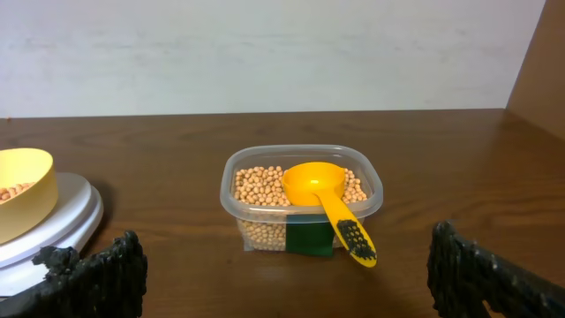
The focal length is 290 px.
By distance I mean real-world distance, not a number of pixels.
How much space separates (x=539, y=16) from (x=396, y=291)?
0.65 metres

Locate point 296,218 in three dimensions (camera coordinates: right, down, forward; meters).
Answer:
(0.014, 0.054, 0.251)

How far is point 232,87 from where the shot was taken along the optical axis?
0.59m

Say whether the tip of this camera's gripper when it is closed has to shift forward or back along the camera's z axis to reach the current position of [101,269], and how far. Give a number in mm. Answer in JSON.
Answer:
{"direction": "back", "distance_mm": 18}

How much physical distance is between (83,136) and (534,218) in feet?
2.36

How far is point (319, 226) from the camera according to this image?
0.26m

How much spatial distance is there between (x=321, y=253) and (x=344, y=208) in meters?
0.08

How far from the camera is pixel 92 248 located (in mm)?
310

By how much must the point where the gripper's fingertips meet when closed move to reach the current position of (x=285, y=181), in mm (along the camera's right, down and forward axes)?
(7, -9, 210)

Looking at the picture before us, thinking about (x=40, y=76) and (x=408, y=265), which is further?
(x=40, y=76)

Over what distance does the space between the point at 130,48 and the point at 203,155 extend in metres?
0.27

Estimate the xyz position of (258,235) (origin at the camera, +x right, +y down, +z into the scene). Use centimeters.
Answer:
(-2.1, 7.7, 28.5)

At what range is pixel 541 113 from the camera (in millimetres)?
579

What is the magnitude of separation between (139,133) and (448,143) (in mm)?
573

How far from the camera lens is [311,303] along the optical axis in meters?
0.26

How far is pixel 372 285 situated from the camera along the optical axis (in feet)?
0.90

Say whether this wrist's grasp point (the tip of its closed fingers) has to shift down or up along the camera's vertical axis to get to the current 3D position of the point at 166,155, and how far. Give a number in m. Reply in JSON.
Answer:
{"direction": "up", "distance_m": 0.039}

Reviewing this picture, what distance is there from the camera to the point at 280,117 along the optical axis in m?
0.61

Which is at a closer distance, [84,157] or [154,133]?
[84,157]

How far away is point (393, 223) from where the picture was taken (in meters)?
0.34

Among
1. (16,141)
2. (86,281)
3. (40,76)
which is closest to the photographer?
(86,281)

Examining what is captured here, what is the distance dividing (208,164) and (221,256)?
182mm

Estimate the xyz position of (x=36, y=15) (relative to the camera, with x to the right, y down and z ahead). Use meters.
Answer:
(-0.427, -0.249, 0.499)

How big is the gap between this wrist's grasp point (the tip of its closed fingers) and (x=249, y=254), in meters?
0.22

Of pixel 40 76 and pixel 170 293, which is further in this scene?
pixel 40 76

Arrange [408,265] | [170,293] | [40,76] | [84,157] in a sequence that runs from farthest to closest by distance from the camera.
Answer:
[40,76] > [84,157] > [408,265] > [170,293]

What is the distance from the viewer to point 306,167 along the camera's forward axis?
0.33m
